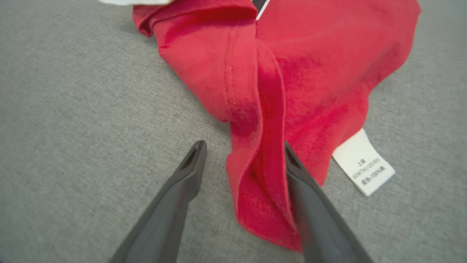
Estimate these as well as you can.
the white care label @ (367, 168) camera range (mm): 102
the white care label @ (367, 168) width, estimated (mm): 30
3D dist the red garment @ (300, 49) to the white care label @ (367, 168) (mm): 78
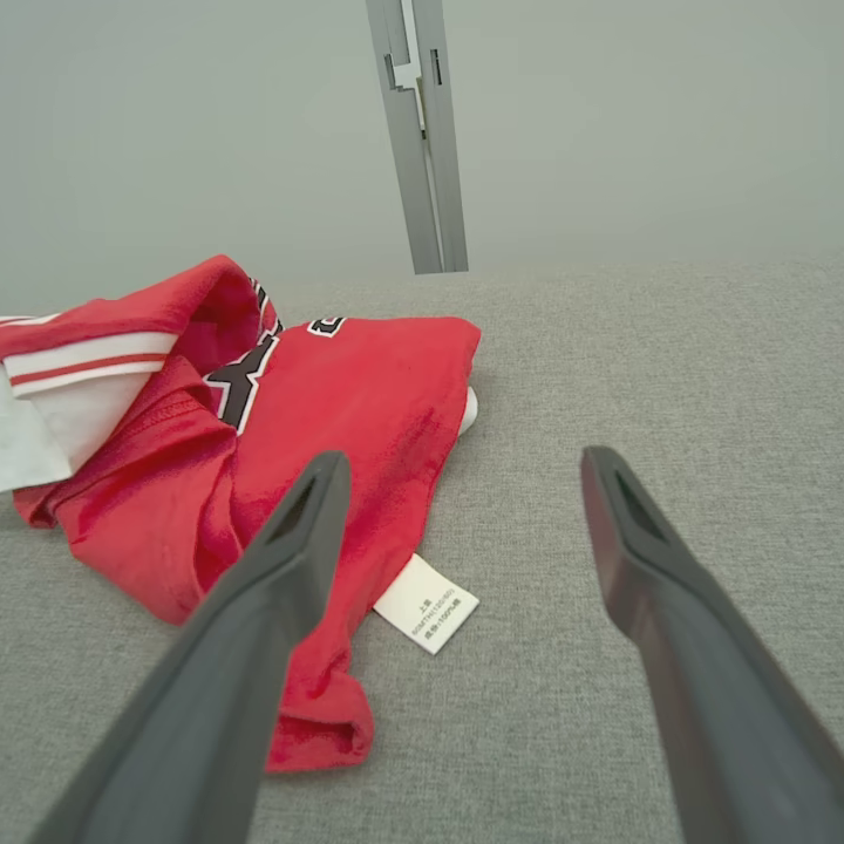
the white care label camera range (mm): 210
